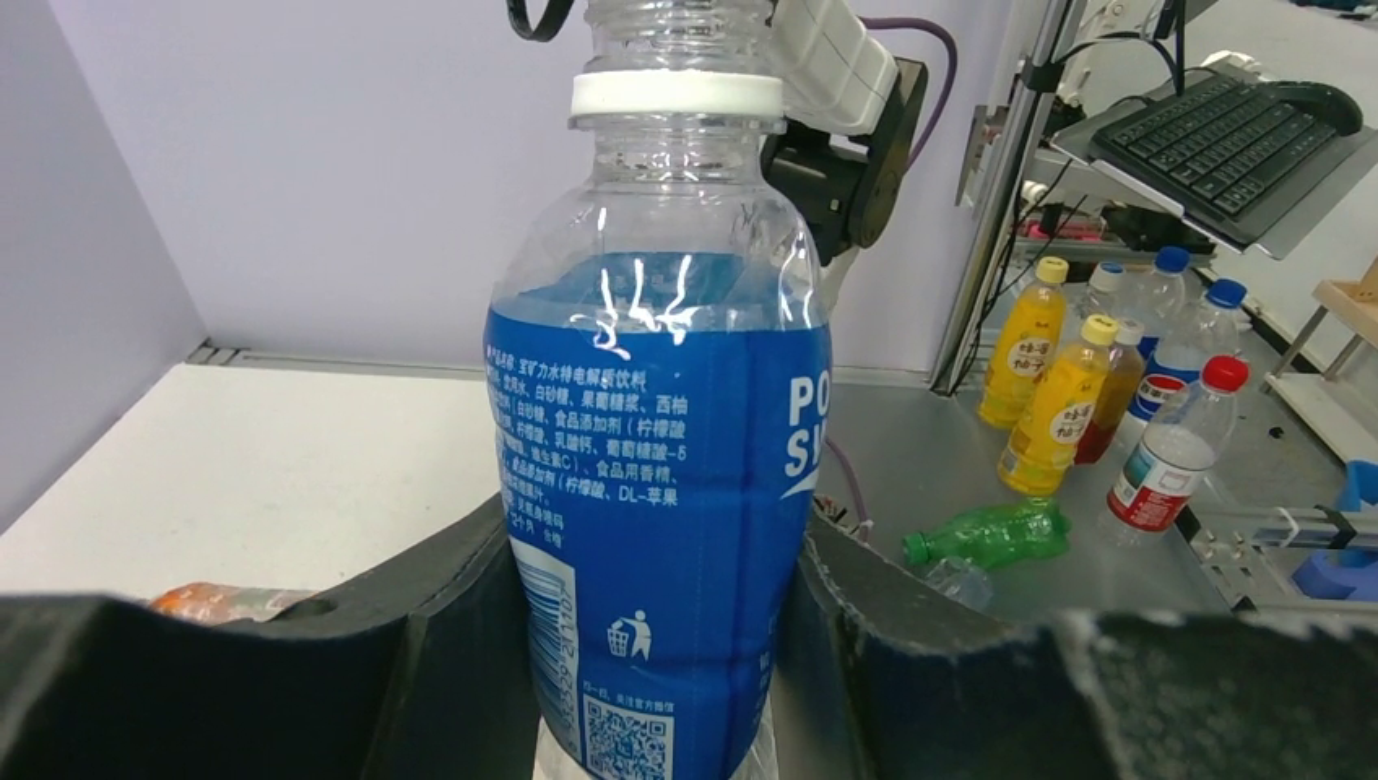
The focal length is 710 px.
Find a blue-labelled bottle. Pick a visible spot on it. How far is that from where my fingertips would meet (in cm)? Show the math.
Where the fingertips would meet: pixel (660, 478), depth: about 14.9 cm
Blue-labelled bottle: pixel (657, 348), depth: about 8.3 cm
Forward = object depth - fingertip depth = 8.3 - 14.9 = -6.6 cm
Right of the fingertips: about 0.2 cm
Down from the fingertips: about -2.3 cm
Distance = sqrt(forward^2 + right^2 + down^2) = sqrt((-6.6)^2 + 0.2^2 + (-2.3)^2) = 7.0 cm
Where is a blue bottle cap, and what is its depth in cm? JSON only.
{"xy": [1227, 291], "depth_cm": 69.5}
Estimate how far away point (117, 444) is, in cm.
81.9
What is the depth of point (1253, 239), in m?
0.519
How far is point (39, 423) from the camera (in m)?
0.753
